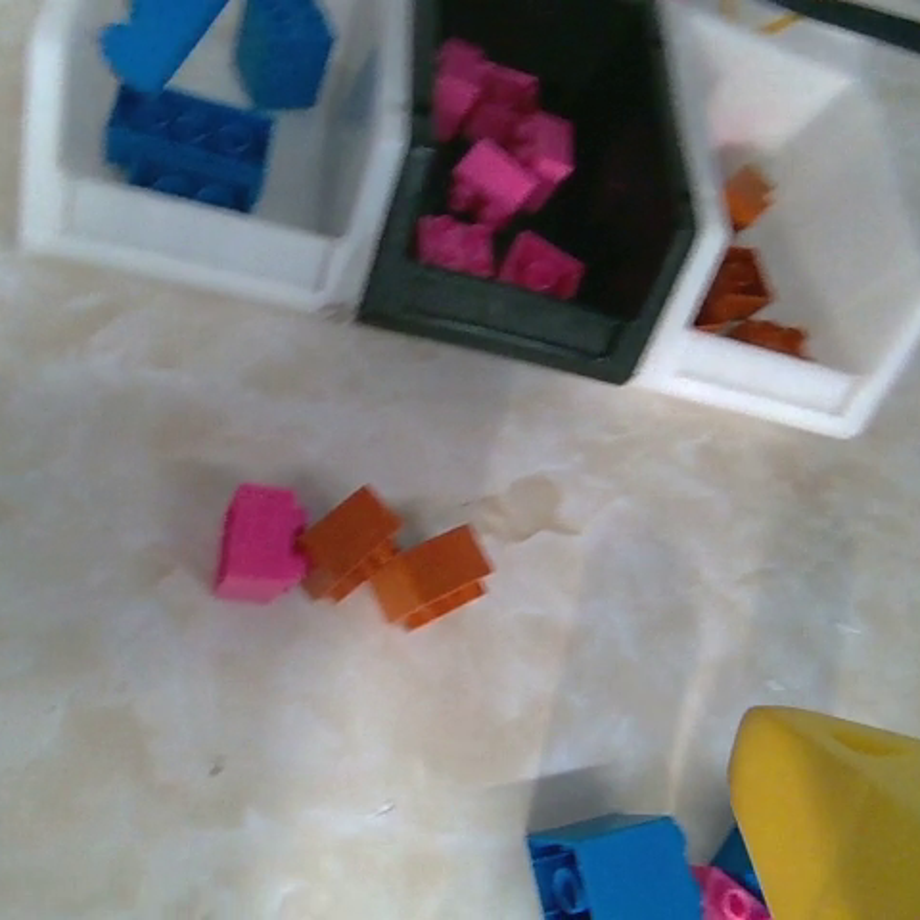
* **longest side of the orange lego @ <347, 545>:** 4 cm
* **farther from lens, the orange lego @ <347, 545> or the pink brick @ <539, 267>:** the pink brick
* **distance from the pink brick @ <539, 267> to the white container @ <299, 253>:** 12 cm
